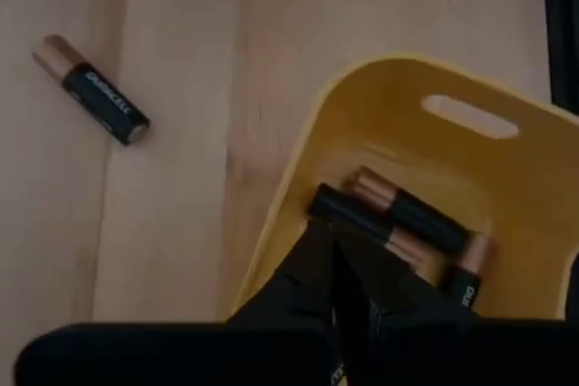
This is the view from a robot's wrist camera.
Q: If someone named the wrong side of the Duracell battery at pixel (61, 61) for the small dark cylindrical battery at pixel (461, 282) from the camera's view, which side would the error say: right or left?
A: left
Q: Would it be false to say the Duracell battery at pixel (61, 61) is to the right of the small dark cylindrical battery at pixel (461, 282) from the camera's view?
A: yes
